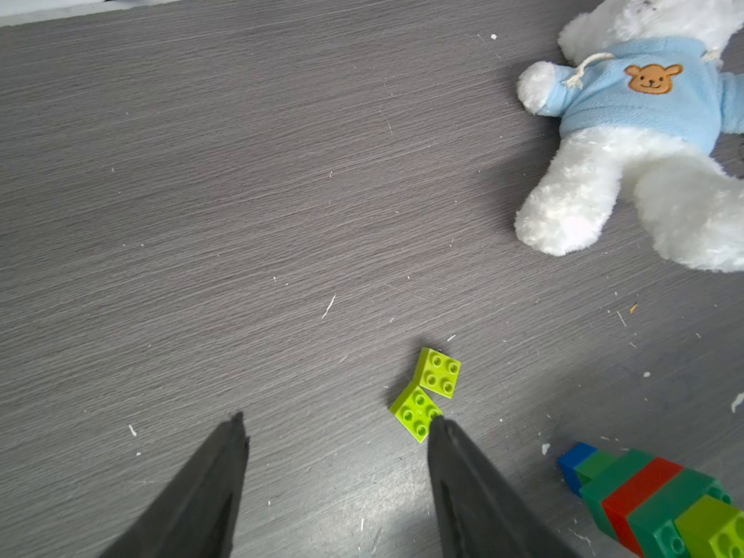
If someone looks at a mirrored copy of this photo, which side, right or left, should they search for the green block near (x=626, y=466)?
Left.
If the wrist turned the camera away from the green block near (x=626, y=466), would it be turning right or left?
Left.
